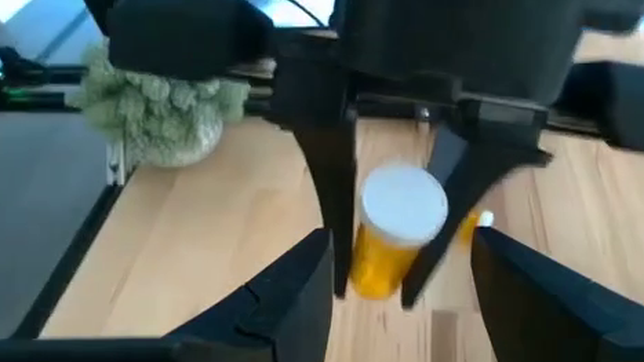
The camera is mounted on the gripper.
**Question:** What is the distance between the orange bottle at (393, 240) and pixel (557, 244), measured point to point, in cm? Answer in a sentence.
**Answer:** It comes to 30.6 centimeters.

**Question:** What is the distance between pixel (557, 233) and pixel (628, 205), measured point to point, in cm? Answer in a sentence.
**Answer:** It comes to 7.6 centimeters.

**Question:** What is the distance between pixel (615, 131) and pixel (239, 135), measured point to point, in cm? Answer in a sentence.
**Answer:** It comes to 42.4 centimeters.

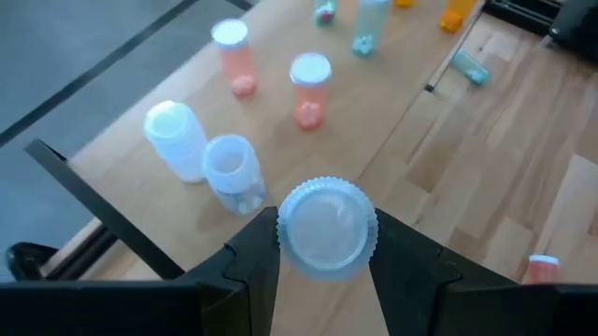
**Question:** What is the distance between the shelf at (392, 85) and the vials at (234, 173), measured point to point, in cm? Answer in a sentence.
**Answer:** It comes to 17.6 centimeters.

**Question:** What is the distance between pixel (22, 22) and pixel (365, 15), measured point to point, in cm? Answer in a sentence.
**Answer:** It comes to 228.8 centimeters.

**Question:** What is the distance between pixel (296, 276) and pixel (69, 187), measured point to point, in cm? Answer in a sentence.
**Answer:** It comes to 23.3 centimeters.

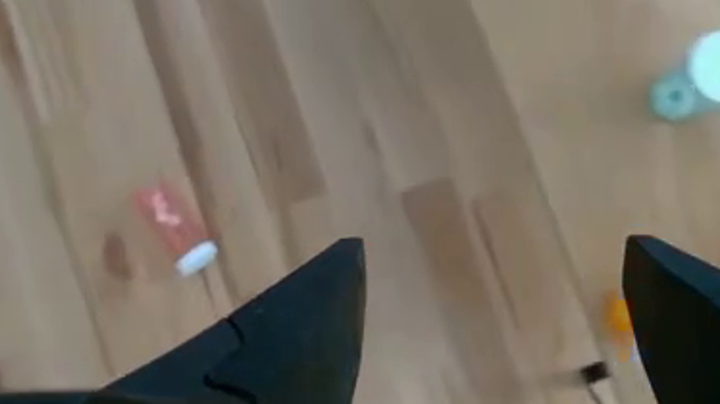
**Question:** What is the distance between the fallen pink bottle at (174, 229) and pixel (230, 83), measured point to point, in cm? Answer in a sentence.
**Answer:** It comes to 10.8 centimeters.

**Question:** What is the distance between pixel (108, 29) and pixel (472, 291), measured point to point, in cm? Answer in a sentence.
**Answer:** It comes to 31.6 centimeters.

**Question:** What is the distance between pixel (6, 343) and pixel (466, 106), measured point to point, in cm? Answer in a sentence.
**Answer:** It comes to 35.3 centimeters.

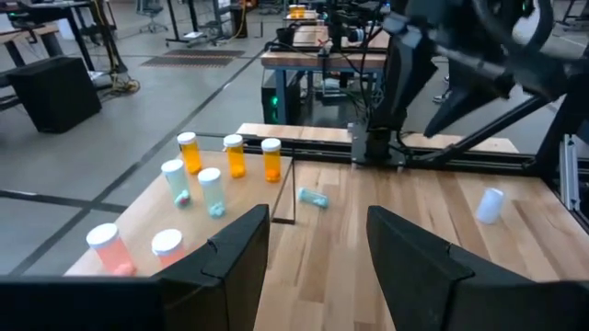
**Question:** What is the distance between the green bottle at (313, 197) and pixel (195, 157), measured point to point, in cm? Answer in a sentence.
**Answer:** It comes to 25.9 centimeters.

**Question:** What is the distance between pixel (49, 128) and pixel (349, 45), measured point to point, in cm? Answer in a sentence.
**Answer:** It comes to 289.3 centimeters.

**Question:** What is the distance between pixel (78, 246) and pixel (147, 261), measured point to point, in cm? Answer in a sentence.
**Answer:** It comes to 172.5 centimeters.

